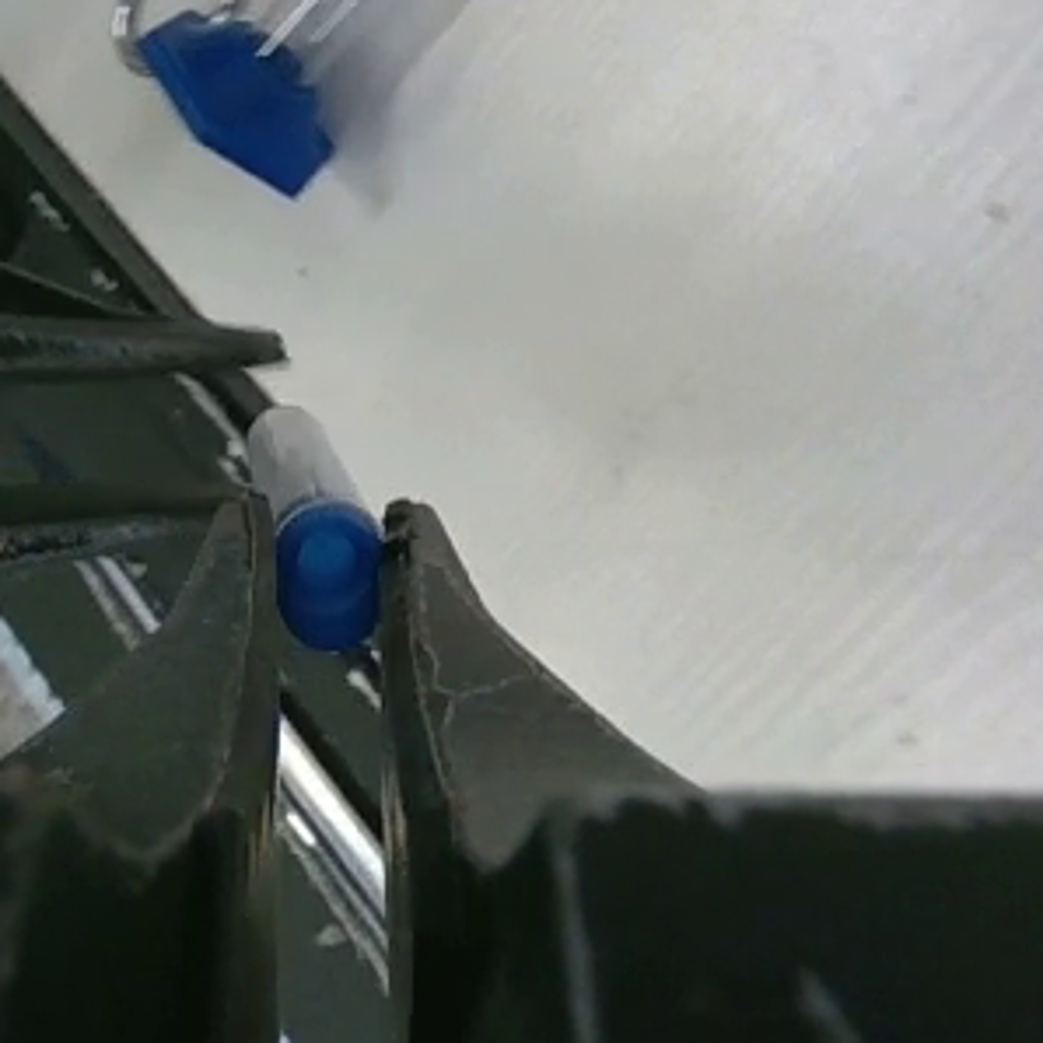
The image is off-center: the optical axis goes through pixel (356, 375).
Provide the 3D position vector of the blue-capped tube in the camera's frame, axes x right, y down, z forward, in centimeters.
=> (-0.2, 1.5, 13.0)
